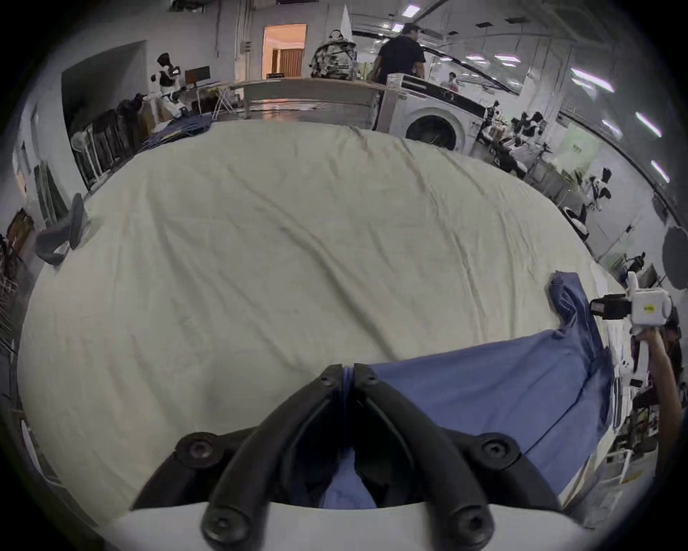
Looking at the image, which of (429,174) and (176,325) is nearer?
(176,325)

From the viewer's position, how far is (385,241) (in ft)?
0.867

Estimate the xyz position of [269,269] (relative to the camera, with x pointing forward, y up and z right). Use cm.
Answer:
(21.2, 0.7, -8.1)

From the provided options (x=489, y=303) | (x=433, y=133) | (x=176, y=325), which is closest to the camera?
(x=176, y=325)

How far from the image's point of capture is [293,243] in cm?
23.8

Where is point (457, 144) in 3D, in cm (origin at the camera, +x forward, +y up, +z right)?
(104.0, 88.0, 75.6)

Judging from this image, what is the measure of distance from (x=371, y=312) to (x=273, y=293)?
3.97 inches

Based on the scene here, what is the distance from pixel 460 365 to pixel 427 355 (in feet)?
0.120

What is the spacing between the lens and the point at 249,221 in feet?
0.811

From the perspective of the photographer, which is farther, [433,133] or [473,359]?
[433,133]

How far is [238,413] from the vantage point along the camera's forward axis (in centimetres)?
12.9

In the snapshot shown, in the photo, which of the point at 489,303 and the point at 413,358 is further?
the point at 489,303

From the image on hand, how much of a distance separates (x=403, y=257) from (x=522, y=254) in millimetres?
301

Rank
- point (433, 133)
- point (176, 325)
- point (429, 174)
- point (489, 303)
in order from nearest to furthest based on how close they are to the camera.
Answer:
point (176, 325) → point (489, 303) → point (429, 174) → point (433, 133)

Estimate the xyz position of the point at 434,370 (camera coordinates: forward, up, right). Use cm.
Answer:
(15.6, -8.2, 7.9)

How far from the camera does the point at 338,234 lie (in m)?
0.258

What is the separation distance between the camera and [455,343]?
0.648ft

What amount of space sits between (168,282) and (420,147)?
754 millimetres

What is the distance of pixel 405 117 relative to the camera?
954 millimetres

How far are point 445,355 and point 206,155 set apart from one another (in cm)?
58.7

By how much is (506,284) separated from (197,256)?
439mm

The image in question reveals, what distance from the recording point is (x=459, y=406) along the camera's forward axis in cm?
14.1

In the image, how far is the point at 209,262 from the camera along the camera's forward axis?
0.664 feet
